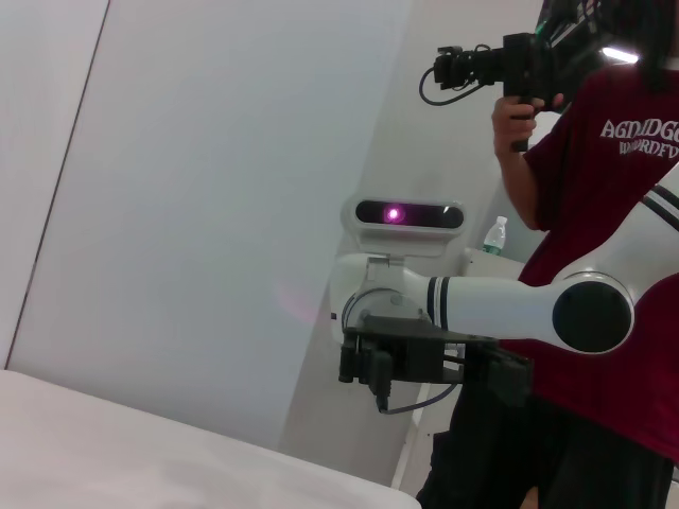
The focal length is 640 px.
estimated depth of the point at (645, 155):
96 centimeters.
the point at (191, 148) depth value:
91 centimeters.
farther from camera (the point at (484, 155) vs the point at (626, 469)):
The point at (484, 155).
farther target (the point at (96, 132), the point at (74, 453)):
The point at (96, 132).
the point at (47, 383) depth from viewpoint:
88 centimeters.
